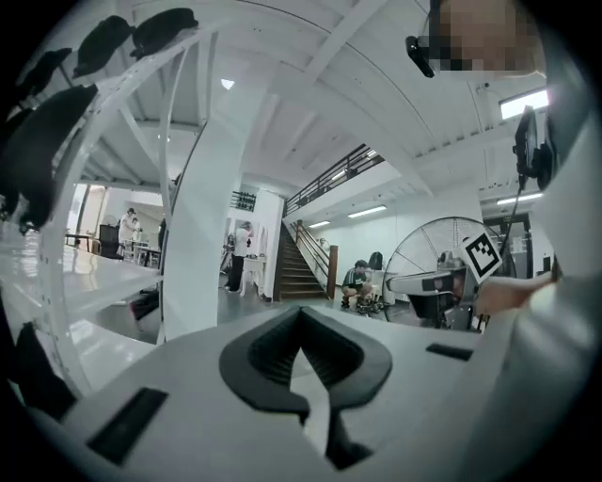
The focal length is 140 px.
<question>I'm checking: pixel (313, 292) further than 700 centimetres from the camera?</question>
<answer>No</answer>
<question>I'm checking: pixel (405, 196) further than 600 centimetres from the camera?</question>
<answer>No</answer>
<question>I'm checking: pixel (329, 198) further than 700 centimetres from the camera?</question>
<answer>No</answer>
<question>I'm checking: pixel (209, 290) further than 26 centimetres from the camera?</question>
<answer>Yes</answer>
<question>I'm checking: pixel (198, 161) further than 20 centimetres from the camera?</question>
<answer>Yes</answer>
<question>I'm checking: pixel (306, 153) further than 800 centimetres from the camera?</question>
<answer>No</answer>
